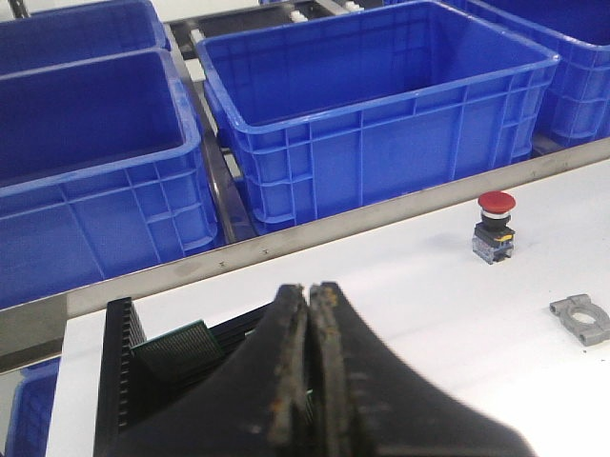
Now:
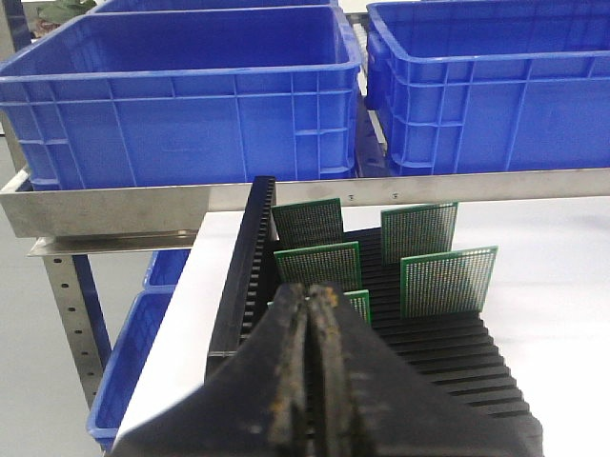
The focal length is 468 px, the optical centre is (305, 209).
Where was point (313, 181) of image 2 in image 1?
[178, 260]
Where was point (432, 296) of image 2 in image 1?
hidden
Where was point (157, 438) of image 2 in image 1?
on the gripper
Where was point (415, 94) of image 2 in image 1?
[261, 159]
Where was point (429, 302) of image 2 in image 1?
hidden
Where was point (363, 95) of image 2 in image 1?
[215, 133]
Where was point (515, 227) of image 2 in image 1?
[378, 261]
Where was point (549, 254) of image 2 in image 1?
[410, 288]
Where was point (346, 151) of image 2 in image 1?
[206, 221]
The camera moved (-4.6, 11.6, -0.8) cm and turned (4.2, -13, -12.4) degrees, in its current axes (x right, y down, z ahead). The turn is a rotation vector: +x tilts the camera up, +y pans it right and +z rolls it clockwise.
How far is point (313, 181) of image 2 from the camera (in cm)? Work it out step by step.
Same point in image 1: (178, 260)
Lens distortion: small
Without the rotation = (178, 260) rotated by (-4.2, 13, 12.4) degrees = (274, 276)
Shift in y = 276 - 181 = 95 px
Pixels from centre = 276 - 209 = 67 px
Depth = (focal length * move down - pixels from centre * move ahead) / shift = (468 * 11.6 - 67 * (-0.8)) / 95 = (5428.8 - (-53.6)) / 95 = 5482.4 / 95 = 57.7 cm
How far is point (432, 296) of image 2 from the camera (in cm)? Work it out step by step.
Same point in image 1: hidden, so can't triangulate
Depth ≈ 33.0 cm
